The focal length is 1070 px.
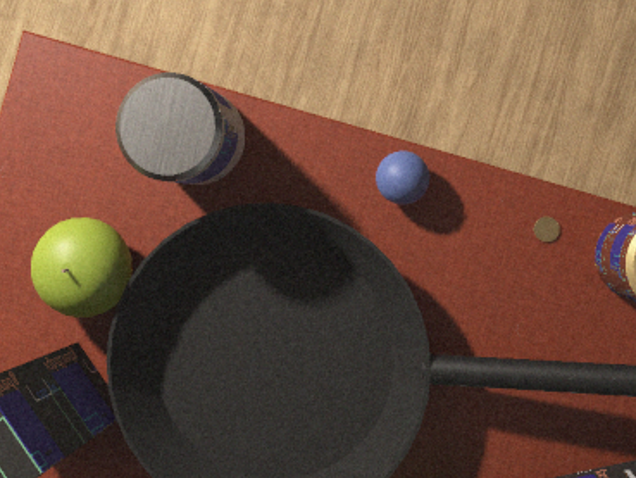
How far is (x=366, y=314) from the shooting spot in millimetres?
817

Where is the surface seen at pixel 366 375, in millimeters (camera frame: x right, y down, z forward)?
(37, 104, 818)

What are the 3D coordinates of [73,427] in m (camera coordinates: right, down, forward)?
(-0.168, 0.129, 0.728)

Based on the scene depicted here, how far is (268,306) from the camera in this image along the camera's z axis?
82.3cm

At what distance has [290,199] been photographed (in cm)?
82.3

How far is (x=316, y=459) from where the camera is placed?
2.700 ft

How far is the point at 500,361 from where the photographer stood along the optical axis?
764mm

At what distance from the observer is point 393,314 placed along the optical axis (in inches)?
31.62

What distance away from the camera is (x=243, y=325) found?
2.706 feet

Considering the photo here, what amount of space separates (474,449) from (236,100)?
322 millimetres

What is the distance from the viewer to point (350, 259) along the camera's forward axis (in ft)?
2.649

